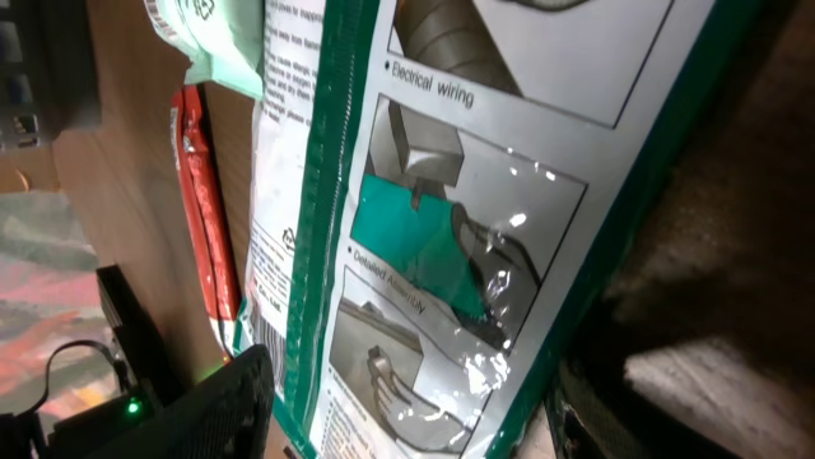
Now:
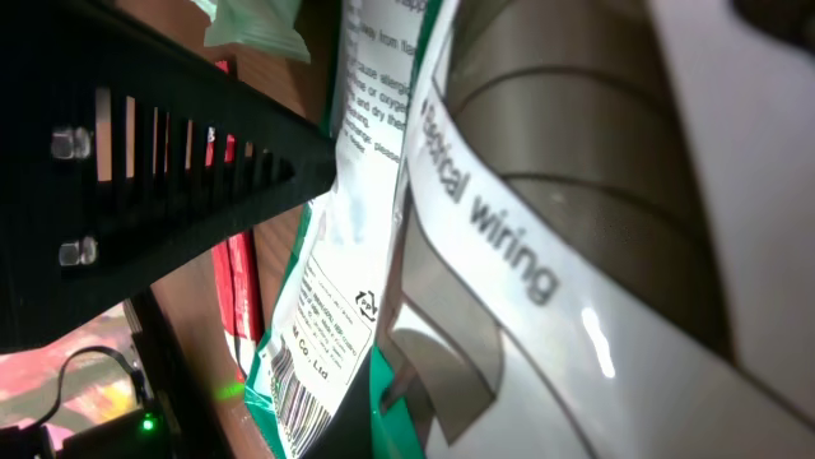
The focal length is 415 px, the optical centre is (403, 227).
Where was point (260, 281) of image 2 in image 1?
[237, 270]
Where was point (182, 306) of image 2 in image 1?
[162, 300]
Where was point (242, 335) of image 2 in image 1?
[226, 318]
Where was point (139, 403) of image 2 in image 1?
[123, 390]
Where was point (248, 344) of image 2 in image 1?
[231, 322]
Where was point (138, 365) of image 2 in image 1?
[120, 356]
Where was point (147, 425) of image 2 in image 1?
[132, 408]
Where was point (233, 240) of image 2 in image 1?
[212, 234]
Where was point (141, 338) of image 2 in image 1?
[122, 332]
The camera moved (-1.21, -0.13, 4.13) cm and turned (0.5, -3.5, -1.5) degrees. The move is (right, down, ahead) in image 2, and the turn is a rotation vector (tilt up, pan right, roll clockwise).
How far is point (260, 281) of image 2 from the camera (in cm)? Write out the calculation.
Same point in image 1: (237, 270)
Lens distortion: small
Without the rotation = (237, 270) rotated by (-0.5, 3.5, 1.5) degrees = (265, 269)
Parallax in y = 269 − 281 = -12 px
Pixels from centre = 269 − 227 = 42 px
Depth = (focal length × move down − pixels from centre × move ahead) ÷ parallax = (415 × (-0.13) − 42 × 4.13) ÷ (-12) = (-53.95 − 173.46) ÷ (-12) = -227.41 ÷ (-12) = 19.0 cm
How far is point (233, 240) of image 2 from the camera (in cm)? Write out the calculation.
Same point in image 1: (212, 234)
Lens distortion: small
Without the rotation = (212, 234) rotated by (-0.5, 3.5, 1.5) degrees = (242, 233)
Parallax in x = 242 − 233 = 9 px, too small to triangulate
Depth by eye ≈ 18.3 cm
